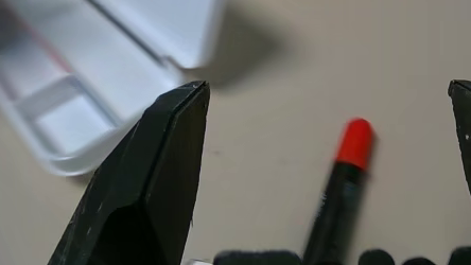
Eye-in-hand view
Input: Hit the red cap at (356, 143) sideways toward the farthest side edge of the frame. Which way is that, left or right?
Output: left
Input: Hit the red cap at (356, 143) sideways toward the nearest side edge of the frame. Which way is that, left or right?
Output: right
